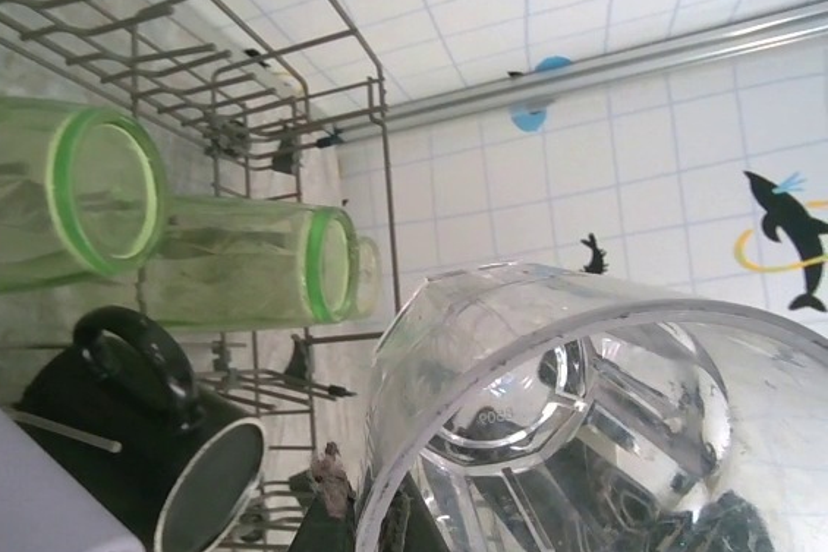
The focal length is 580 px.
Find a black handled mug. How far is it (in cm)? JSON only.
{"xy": [178, 476], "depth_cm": 24.1}
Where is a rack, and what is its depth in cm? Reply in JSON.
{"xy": [84, 22], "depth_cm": 38.5}
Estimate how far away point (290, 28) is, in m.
0.611
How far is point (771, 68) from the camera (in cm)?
70.2
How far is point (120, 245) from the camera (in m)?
0.224
